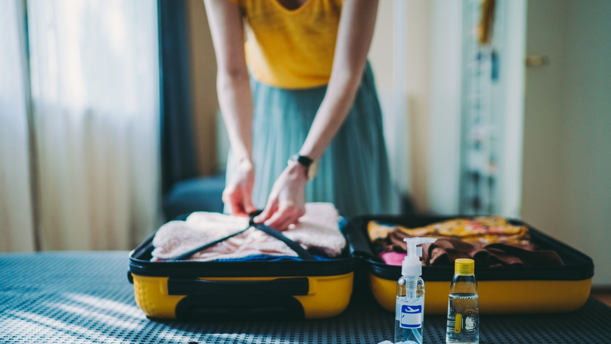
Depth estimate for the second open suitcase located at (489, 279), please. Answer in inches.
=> 32.7 in from the camera.
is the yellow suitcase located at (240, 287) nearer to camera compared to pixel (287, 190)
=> Yes.
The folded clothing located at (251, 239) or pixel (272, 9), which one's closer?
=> Closer: the folded clothing located at (251, 239)
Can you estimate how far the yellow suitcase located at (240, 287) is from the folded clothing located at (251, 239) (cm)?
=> 14.2 cm
